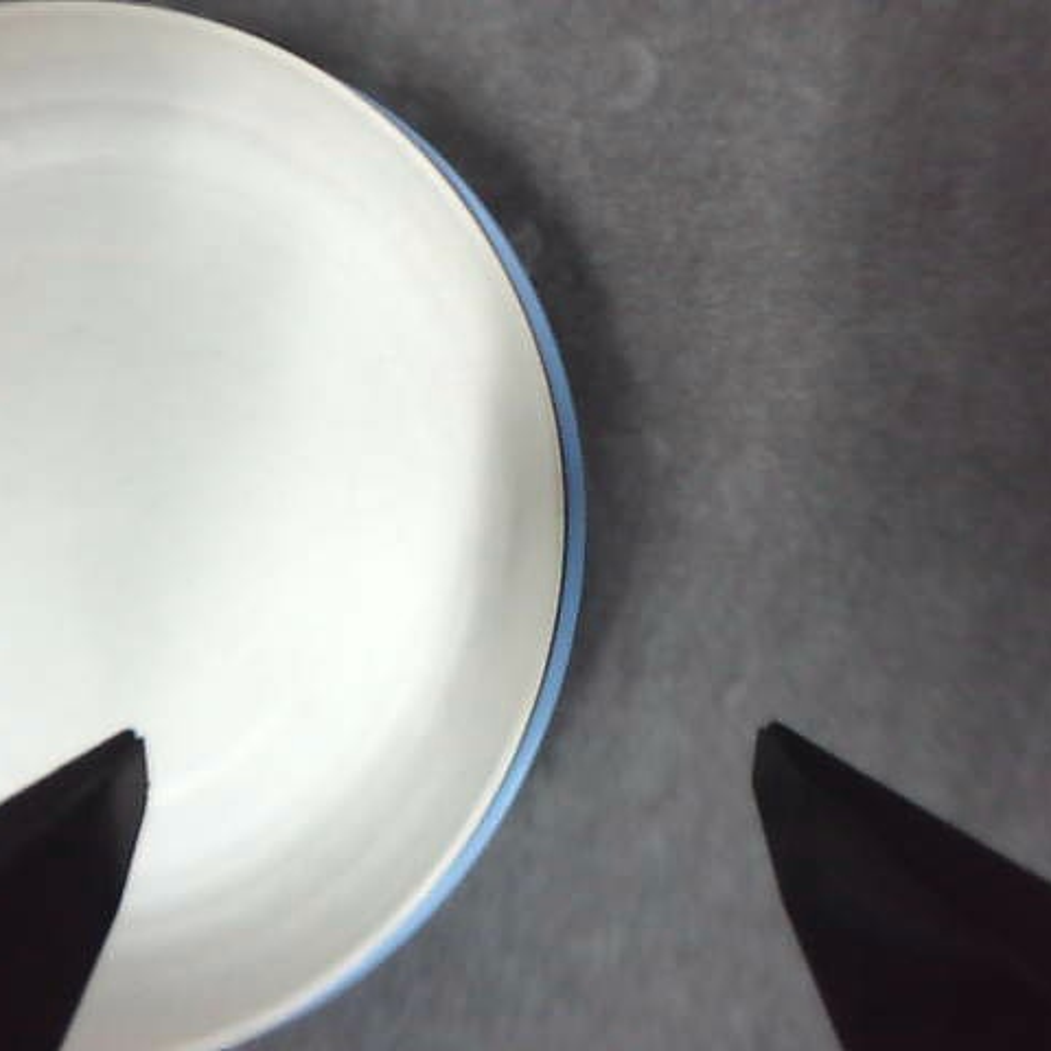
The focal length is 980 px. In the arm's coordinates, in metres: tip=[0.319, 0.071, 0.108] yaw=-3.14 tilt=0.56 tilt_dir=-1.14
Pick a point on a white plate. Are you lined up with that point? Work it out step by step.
White plate: pixel (156, 414)
Going straight down, the gripper lands at: (531, 729)
Offset right in the image ~ -0.086 m
Offset up in the image ~ 0.065 m
Image right, in the arm's axes = (cos(yaw), sin(yaw)) = (cos(-3.14), sin(-3.14)) = (-1.000, -0.002)
Image up, in the arm's axes = (-sin(yaw), cos(yaw)) = (0.002, -1.000)
Move = offset right * image right + offset up * image up = -0.086 * (-1.000, -0.002) + 0.065 * (0.002, -1.000) = (0.086, -0.065) m
New position = tip + move = (0.319, 0.071) + (0.086, -0.065) = (0.405, 0.006) m
Length of the move = sqrt(0.086**2 + (-0.065)**2) = 0.108 m
Lined up (within 0.02 m)? 0.108 >= 0.02, so no
